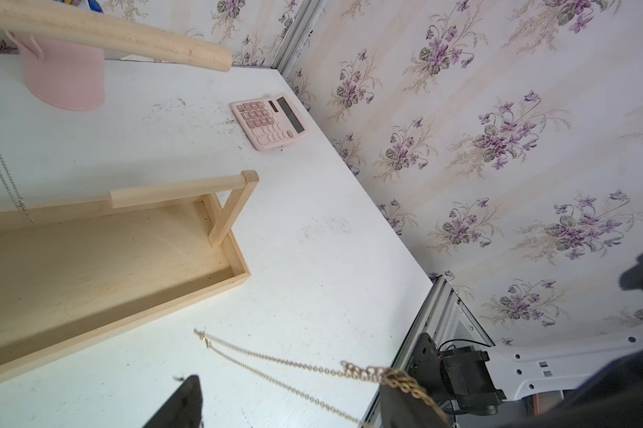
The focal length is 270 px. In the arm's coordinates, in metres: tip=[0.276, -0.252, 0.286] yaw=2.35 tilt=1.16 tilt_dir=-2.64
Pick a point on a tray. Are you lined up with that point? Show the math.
Tray: pixel (27, 293)
Going straight down, the gripper lands at: (161, 417)
Gap right in the picture: about -0.155 m
Gap up in the picture: about 0.098 m
Picture right, in the arm's axes = (cos(yaw), sin(yaw)) = (cos(2.35), sin(2.35)) = (-0.703, 0.711)
Picture up, in the arm's axes = (-sin(yaw), cos(yaw)) = (-0.711, -0.703)
Move = gap right * picture right + gap up * picture up = -0.155 * (-0.703, 0.711) + 0.098 * (-0.711, -0.703) = (0.039, -0.179) m
Goal = tip + move = (0.276, -0.252) + (0.039, -0.179) = (0.315, -0.431) m
Length of the move = sqrt(0.039^2 + (-0.179)^2) = 0.183 m
Lined up (within 0.02 m)? 0.183 >= 0.02, so no
